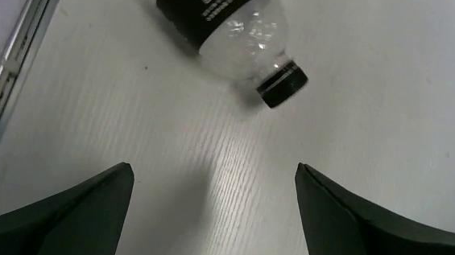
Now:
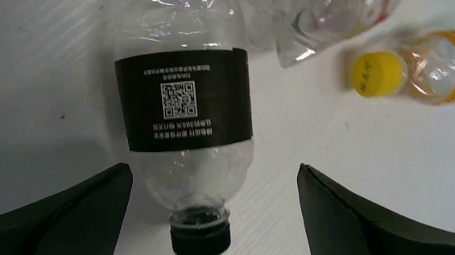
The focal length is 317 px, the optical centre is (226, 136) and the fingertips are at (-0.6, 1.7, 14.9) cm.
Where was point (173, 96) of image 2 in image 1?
out of view
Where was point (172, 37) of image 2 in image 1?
out of view
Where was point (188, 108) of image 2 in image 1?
out of view
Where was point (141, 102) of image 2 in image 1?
[186, 5]
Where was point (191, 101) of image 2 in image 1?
out of view
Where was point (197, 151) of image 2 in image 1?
[241, 10]
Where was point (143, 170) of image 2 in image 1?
[215, 54]
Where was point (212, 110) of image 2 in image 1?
out of view
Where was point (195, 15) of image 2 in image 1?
out of view
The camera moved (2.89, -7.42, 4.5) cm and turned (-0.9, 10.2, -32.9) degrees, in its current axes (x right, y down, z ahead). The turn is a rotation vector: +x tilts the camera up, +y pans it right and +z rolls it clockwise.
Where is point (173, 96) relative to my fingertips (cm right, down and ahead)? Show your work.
Match in image 1: out of view, so can't triangulate
Depth ≈ 13.2 cm
Right of the camera = (x - centre x) · depth / focal length = (173 - 226) · 13.2 / 317 = -2.2 cm
Down from the camera = (y - centre y) · depth / focal length = (96 - 136) · 13.2 / 317 = -1.7 cm
From the fingertips = (right, down, depth) - fingertips = (-2.2, -1.7, 13.2) - (-0.6, 1.7, 14.9) = (-1.6, -3.4, -1.7) cm
Would closing now pinch that exact spot? no
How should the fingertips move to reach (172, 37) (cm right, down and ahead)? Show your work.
Match in image 1: out of view, so can't triangulate
Depth ≈ 13.2 cm
Right of the camera = (x - centre x) · depth / focal length = (172 - 226) · 13.2 / 317 = -2.2 cm
Down from the camera = (y - centre y) · depth / focal length = (37 - 136) · 13.2 / 317 = -4.1 cm
From the fingertips = (right, down, depth) - fingertips = (-2.2, -4.1, 13.2) - (-0.6, 1.7, 14.9) = (-1.6, -5.8, -1.7) cm
Would closing now pinch that exact spot? no
